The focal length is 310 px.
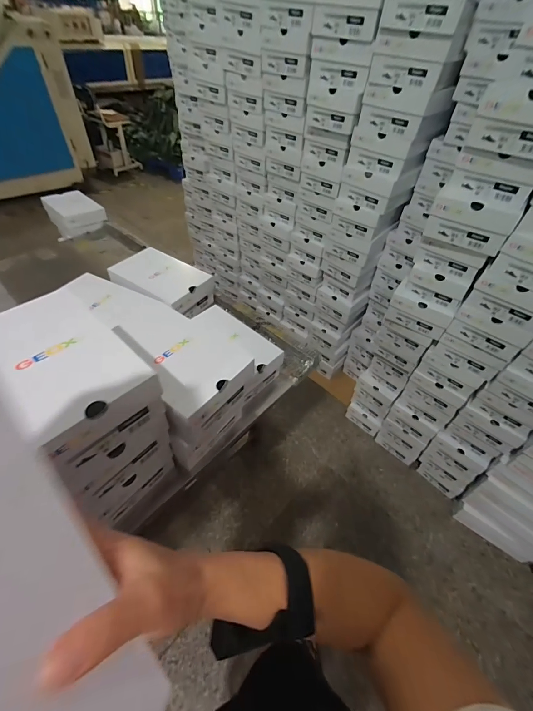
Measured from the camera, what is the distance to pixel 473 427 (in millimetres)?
1114

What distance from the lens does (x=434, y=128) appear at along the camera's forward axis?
3.353 feet

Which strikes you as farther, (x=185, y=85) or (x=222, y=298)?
(x=185, y=85)

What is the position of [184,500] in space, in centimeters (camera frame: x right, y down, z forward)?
(-32.2, 56.7, 121.8)

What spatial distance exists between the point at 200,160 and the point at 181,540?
5.636 feet

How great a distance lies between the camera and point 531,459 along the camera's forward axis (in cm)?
98.5

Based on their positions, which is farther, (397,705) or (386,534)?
(386,534)

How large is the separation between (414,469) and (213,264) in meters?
1.63

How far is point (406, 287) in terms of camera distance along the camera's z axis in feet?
3.34

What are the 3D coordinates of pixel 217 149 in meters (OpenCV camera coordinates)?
(-0.228, -0.954, 1.442)

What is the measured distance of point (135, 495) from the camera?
2.009 feet

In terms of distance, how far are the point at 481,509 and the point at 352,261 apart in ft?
3.57

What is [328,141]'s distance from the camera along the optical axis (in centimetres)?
108.6

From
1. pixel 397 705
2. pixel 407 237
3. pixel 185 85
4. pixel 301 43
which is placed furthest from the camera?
pixel 185 85

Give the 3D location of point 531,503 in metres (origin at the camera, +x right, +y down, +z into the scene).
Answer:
(0.889, 0.495, 1.045)

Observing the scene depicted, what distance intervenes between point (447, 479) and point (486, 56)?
4.688 feet

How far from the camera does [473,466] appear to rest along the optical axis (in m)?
1.18

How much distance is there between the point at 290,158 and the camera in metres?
1.23

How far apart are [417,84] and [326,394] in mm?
1272

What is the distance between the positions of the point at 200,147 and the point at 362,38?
887mm

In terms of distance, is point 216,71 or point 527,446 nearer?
point 527,446

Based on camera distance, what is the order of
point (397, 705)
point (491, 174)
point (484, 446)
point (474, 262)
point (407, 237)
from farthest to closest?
point (407, 237)
point (484, 446)
point (474, 262)
point (491, 174)
point (397, 705)

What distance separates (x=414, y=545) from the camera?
4.074 ft
